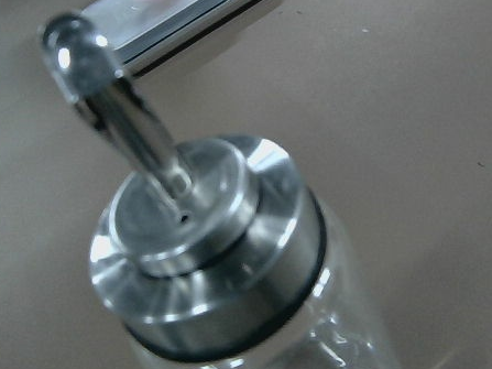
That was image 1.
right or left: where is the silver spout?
left
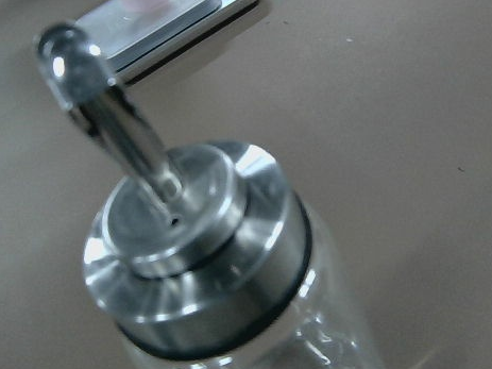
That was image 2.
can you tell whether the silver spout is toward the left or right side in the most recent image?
left
